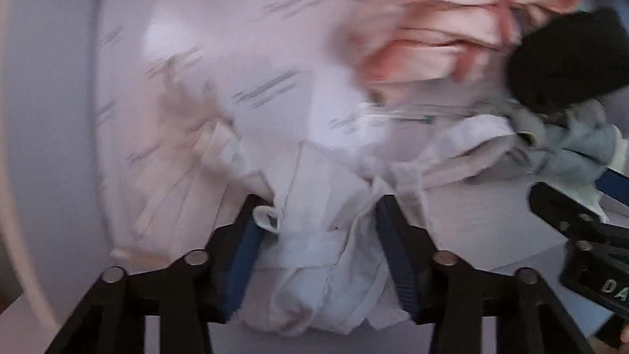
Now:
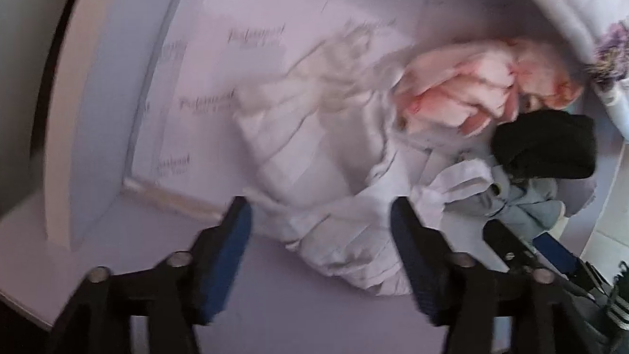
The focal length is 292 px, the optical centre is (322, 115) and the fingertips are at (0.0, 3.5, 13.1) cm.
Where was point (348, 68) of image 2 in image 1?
[287, 58]
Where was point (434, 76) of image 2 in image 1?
[380, 22]
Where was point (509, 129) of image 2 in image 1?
[519, 57]
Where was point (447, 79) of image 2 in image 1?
[400, 20]
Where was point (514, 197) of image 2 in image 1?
[555, 139]
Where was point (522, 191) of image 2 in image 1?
[562, 129]
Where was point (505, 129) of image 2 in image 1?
[515, 59]
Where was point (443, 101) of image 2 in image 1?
[410, 51]
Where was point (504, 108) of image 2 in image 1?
[499, 32]
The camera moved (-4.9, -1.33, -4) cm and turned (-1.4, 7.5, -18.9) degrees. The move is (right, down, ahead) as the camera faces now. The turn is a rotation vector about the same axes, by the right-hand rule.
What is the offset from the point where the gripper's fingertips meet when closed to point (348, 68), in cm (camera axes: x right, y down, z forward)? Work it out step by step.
Match in image 1: (287, 58)
Lens distortion: small
Corrected for the turn = (287, 58) rotated by (1.4, -7.5, 18.9) degrees = (270, 35)
Parallax in x = 270 − 348 = -78 px
Pixels from centre = 270 − 322 = -52 px
Depth = (focal length × move right − pixels from centre × move ahead) / parallax = (292 × (-4.9) − (-52) × (-4)) / (-78) = (-1430.8 − 208) / (-78) = -1638.8 / (-78) = 21.0 cm
Right of the camera = (x − centre x) × depth / focal length = (348 − 322) × 21.0 / 292 = 1.9 cm
Down from the camera = (y − centre y) × depth / focal length = (68 − 115) × 21.0 / 292 = -3.4 cm
Offset = (right, down, depth) − fingertips = (1.9, -3.4, 21.0) − (0.0, 3.5, 13.1) = (1.9, -6.9, 7.9) cm
Between the fingers? no
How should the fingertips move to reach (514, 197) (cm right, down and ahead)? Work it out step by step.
Match in image 1: (555, 139)
Lens distortion: large, but it has little effect on this depth
Corrected for the turn = (555, 139) rotated by (1.4, -7.5, 18.9) degrees = (481, 192)
Parallax in x = 481 − 514 = -33 px
Pixels from centre = 481 − 322 = 159 px
Depth = (focal length × move right − pixels from centre × move ahead) / parallax = (292 × (-4.9) − 159 × (-4)) / (-33) = (-1430.8 − (-636)) / (-33) = -794.8 / (-33) = 24.1 cm
Right of the camera ≈ 19.4 cm
Down from the camera ≈ 8.3 cm
Offset = (right, down, depth) − fingertips = (19.4, 8.3, 24.1) − (0.0, 3.5, 13.1) = (19.4, 4.8, 11.0) cm
Between the fingers? no
